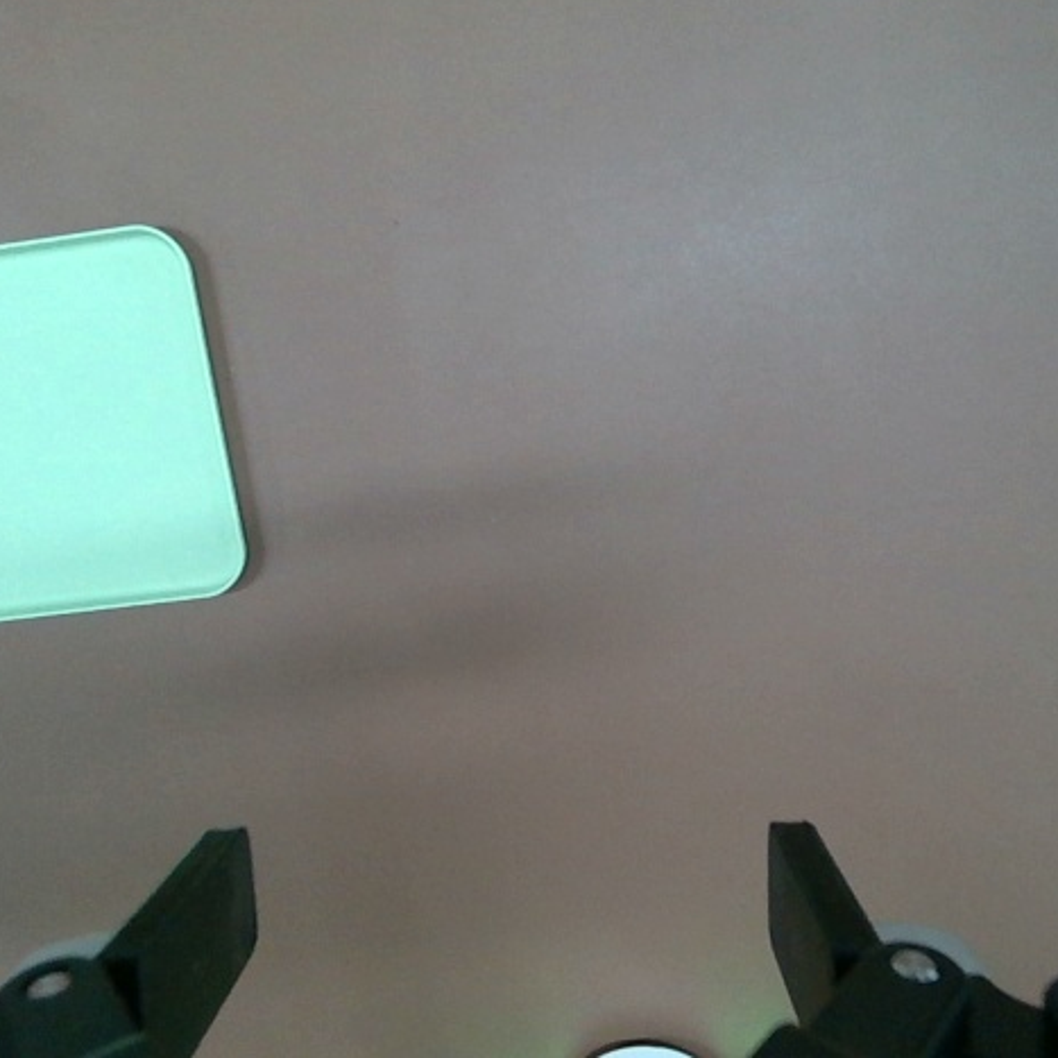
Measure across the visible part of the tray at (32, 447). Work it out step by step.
Physical size ≈ 27.0 cm
Edges: (2, 245), (44, 614)
Size in the image = √((44 - 2)² + (614 - 245)²) = 371 px
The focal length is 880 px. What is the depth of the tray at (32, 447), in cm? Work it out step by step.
Distance = focal length × physical size / size in the image = 880 × 27.0 / 371 = 64.0 cm
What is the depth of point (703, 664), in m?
0.65
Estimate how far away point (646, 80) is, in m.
0.57
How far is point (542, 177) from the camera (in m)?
0.59
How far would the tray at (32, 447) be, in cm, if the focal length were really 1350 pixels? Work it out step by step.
Distance = focal length × physical size / size in the image = 1350 × 27.0 / 371 = 98.2 cm
